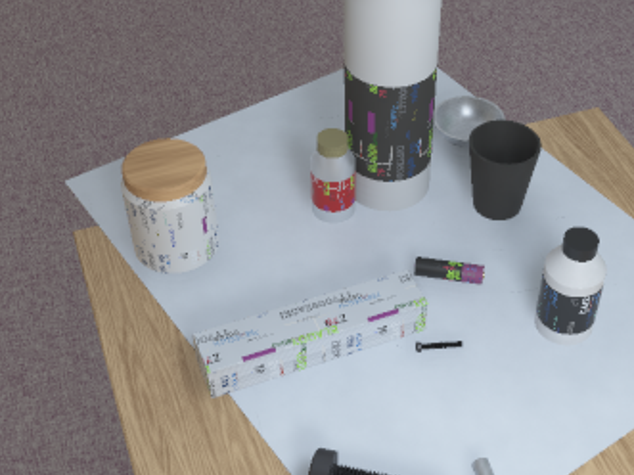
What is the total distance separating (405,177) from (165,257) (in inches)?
9.63

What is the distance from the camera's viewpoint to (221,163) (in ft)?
3.627

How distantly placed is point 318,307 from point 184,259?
0.147 meters

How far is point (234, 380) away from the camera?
0.880 m

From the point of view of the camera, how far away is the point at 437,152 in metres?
1.111

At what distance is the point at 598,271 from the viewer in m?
0.865

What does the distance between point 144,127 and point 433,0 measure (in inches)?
70.16

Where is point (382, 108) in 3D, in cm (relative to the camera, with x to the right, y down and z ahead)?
(6.1, -12.0, 95.6)

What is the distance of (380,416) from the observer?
0.867m

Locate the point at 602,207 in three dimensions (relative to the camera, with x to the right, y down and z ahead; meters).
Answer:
(0.294, -0.031, 1.042)

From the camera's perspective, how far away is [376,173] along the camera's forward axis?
1.014m

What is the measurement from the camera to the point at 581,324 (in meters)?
0.896

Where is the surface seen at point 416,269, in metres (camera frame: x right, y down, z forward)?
(0.094, 0.030, 0.969)

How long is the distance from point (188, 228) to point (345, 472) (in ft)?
0.916

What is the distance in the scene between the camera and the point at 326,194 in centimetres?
101.0

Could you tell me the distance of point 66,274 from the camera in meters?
2.242
